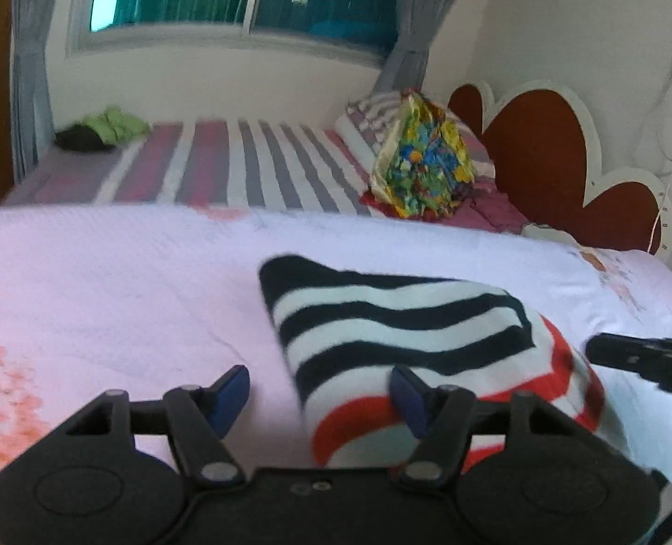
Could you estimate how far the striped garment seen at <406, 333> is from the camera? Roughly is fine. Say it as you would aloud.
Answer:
Eighteen centimetres
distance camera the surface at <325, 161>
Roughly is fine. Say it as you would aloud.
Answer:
One hundred twenty-eight centimetres
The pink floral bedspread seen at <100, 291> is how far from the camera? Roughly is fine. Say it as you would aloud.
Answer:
Twenty-one centimetres
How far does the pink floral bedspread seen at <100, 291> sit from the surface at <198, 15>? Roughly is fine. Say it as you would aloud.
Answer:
One hundred sixty-four centimetres
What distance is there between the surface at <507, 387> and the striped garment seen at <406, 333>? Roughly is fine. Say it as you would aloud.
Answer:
Six centimetres
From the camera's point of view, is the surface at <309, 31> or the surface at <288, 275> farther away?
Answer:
The surface at <309, 31>
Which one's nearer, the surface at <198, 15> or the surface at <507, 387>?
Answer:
The surface at <507, 387>
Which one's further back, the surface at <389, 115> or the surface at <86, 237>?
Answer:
The surface at <389, 115>
